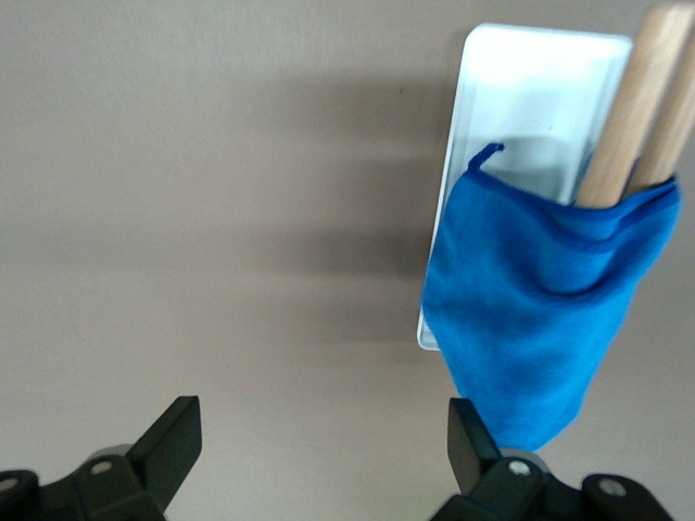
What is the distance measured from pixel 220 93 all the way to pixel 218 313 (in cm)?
17.0

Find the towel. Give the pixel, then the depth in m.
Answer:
(532, 327), 0.206 m

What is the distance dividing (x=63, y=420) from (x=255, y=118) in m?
0.333

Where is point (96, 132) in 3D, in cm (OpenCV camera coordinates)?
(-17.5, -9.1, 28.6)

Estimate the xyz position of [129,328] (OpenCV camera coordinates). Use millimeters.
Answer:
(-185, 53, 350)

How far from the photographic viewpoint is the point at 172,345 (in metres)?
0.358

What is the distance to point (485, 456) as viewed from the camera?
115mm

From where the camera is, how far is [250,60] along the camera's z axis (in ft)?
0.890

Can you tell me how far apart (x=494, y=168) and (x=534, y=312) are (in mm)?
135

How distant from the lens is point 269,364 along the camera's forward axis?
369 mm

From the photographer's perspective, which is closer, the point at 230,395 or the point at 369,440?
the point at 230,395

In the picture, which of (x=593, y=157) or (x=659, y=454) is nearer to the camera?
(x=593, y=157)

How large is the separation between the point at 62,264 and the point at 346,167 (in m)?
0.233

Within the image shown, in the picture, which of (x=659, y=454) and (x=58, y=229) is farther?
(x=659, y=454)

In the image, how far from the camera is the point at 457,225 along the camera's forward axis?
0.263 m

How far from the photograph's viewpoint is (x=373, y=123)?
290 millimetres

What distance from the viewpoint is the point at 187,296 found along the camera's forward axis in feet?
1.115

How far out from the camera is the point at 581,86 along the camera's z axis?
0.916 feet

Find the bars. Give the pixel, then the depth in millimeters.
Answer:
(630, 109), 160 millimeters
